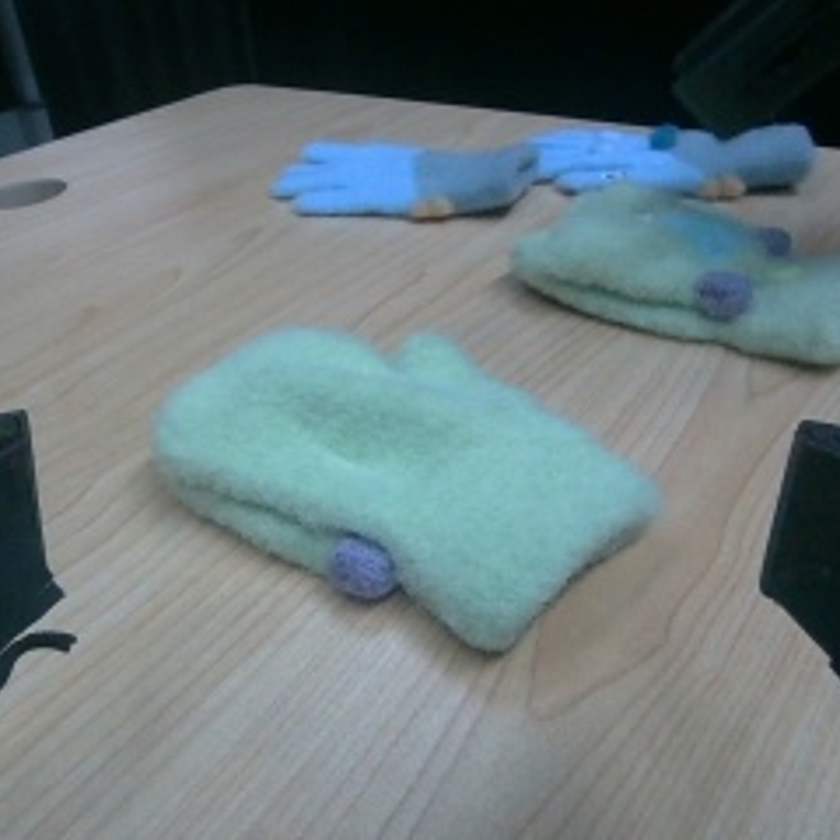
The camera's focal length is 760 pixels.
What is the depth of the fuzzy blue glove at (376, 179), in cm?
38.6
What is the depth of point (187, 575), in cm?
17.9
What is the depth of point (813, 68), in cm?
20.5
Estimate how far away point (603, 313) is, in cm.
25.8
